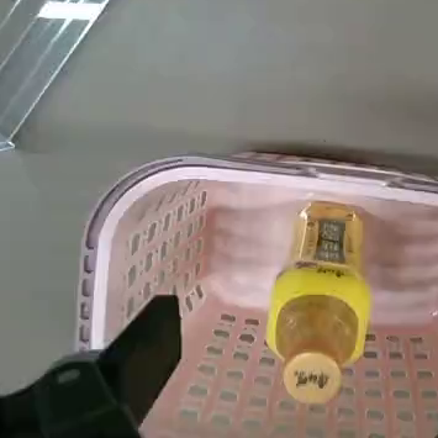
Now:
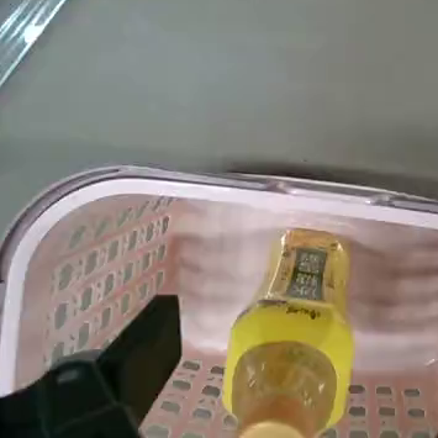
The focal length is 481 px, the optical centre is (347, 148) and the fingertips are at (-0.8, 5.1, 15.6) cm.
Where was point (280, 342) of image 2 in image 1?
[313, 295]
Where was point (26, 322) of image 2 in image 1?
[110, 280]
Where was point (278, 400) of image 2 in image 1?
[314, 338]
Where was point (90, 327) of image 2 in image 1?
[151, 285]
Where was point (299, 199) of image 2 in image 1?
[324, 181]
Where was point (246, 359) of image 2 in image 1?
[286, 308]
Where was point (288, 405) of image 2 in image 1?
[322, 341]
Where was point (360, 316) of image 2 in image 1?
[374, 275]
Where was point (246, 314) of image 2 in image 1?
[283, 273]
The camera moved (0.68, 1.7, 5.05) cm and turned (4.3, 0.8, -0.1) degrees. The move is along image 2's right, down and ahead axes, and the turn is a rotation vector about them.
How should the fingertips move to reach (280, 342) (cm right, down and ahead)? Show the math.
Match in image 1: (313, 295)
Lens distortion: small
Without the rotation = (313, 295) rotated by (-4.3, -0.8, 0.1) degrees = (305, 336)
Disparity in x = 305 − 280 = 25 px
Pixels from centre = 305 − 347 = -42 px
Depth = (focal length × move right − pixels from centre × move ahead) ÷ disparity = (481 × 0.68 − (-42) × 5.05) ÷ 25 = (327.08 − (-212.1)) ÷ 25 = 539.18 ÷ 25 = 21.6 cm
Right of the camera = (x − centre x) × depth ÷ focal length = (280 − 347) × 21.6 ÷ 481 = -3.0 cm
Down from the camera = (y − centre y) × depth ÷ focal length = (342 − 148) × 21.6 ÷ 481 = 8.7 cm
From the fingertips = (right, down, depth) − fingertips = (-3.0, 8.7, 21.6) − (-0.8, 5.1, 15.6) = (-2.2, 3.6, 6.0) cm
Between the fingers? no
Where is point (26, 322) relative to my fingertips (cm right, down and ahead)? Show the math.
Match in image 1: (110, 280)
Lens distortion: small
Without the rotation = (110, 280) rotated by (-4.3, -0.8, 0.1) degrees = (95, 320)
Disparity in x = 95 − 26 = 69 px
Pixels from centre = 95 − 347 = -252 px
Depth = (focal length × move right − pixels from centre × move ahead) ÷ disparity = (481 × 0.68 − (-252) × 5.05) ÷ 69 = (327.08 − (-1272.6)) ÷ 69 = 1599.68 ÷ 69 = 23.2 cm
Right of the camera ≈ -15.7 cm
Down from the camera ≈ 8.5 cm
From the fingertips = (right, down, depth) − fingertips = (-15.7, 8.5, 23.2) − (-0.8, 5.1, 15.6) = (-14.9, 3.4, 7.6) cm
Between the fingers? no
